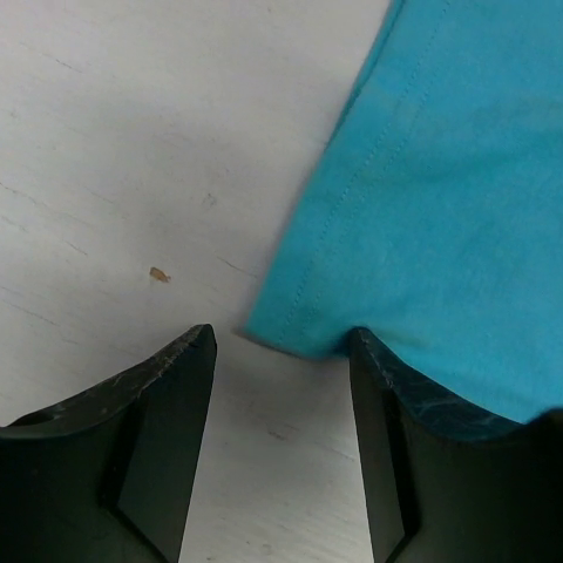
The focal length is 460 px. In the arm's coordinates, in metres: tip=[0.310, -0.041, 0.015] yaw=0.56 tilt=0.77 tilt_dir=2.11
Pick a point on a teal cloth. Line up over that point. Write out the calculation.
Teal cloth: at (486, 219)
Going straight down, the gripper lands at: (279, 336)
Error right in the image ≈ 0.066 m
Error up in the image ≈ 0.038 m
Image right, in the arm's axes = (cos(yaw), sin(yaw)) = (cos(0.56), sin(0.56)) = (0.847, 0.531)
Image up, in the arm's axes = (-sin(yaw), cos(yaw)) = (-0.531, 0.847)
Move = error right × image right + error up × image up = 0.066 × (0.847, 0.531) + 0.038 × (-0.531, 0.847) = (0.036, 0.067) m
Goal = tip + move = (0.310, -0.041) + (0.036, 0.067) = (0.346, 0.026) m
Length of the move = √(0.036² + 0.067²) = 0.076 m
Already lined up (within 0.02 m)? 0.076 ≥ 0.02, so no
